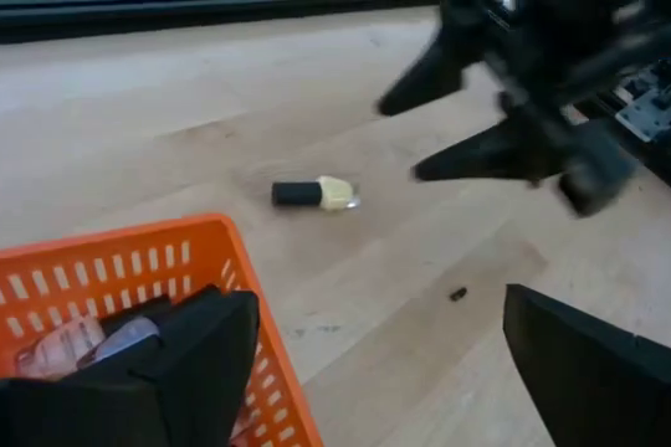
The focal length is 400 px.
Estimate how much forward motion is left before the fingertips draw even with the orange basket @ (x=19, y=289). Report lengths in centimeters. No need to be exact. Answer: 4 cm
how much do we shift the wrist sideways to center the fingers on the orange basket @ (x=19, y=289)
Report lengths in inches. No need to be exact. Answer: 5 in to the left
